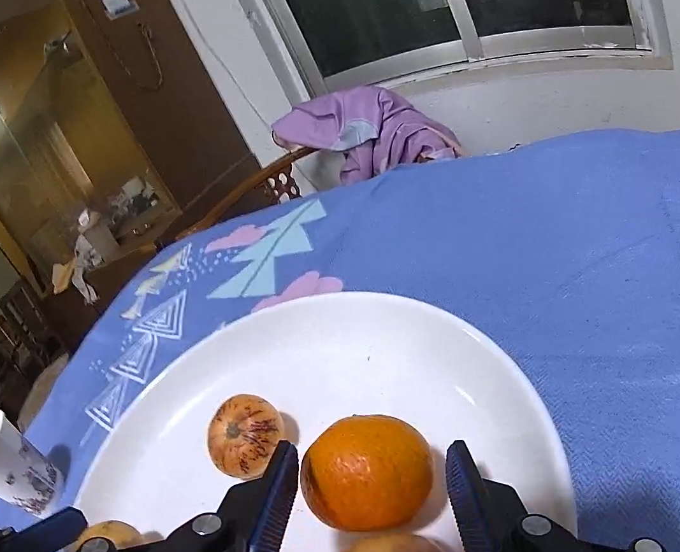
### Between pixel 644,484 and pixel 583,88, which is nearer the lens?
Pixel 644,484.

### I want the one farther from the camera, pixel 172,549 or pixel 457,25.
Pixel 457,25.

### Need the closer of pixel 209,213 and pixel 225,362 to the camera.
Pixel 225,362.

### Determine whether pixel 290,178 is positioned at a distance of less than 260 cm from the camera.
Yep.

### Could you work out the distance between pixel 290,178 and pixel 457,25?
68.9 cm.

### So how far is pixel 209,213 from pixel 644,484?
100.5 cm.

